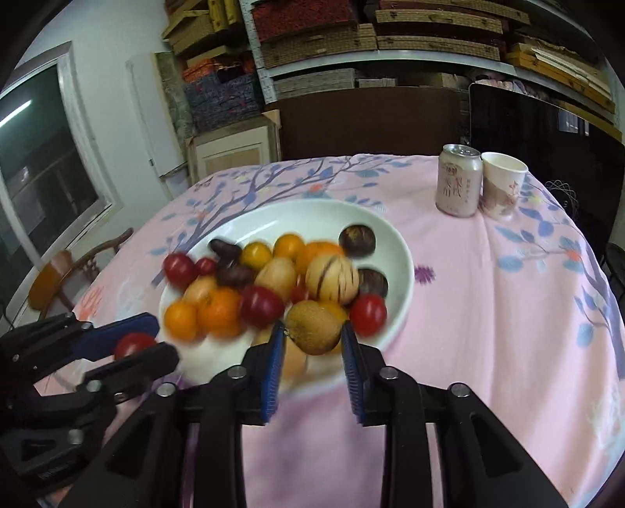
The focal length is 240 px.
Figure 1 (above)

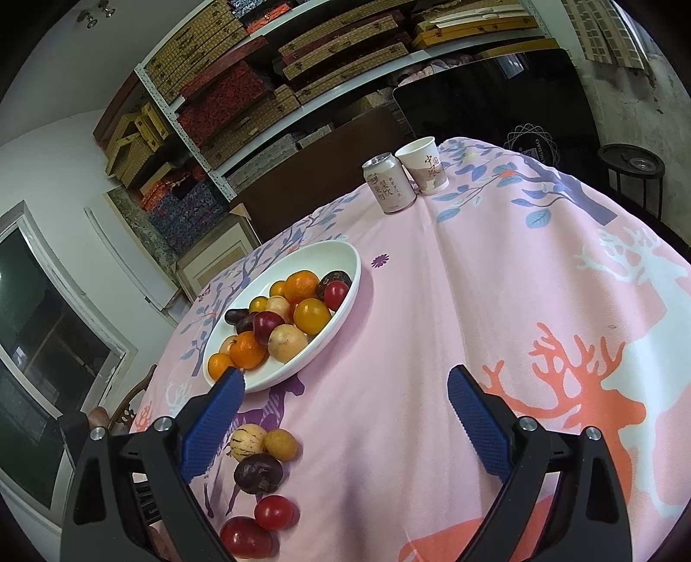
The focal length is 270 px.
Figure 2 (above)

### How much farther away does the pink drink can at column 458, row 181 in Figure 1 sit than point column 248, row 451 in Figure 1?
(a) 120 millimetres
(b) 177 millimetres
a

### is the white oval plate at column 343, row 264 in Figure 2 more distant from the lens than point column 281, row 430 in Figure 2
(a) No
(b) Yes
b

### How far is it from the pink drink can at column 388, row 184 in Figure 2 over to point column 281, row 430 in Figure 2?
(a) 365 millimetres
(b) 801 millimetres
a

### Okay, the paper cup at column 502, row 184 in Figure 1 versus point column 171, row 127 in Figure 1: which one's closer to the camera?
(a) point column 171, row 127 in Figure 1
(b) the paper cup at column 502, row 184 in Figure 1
b

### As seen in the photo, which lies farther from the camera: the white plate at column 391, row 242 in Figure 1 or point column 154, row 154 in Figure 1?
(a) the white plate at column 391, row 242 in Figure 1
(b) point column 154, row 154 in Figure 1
b

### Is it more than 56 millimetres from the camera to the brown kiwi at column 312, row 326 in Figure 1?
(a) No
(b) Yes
b

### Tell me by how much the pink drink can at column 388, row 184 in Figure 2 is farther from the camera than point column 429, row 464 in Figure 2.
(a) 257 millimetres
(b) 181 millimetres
a

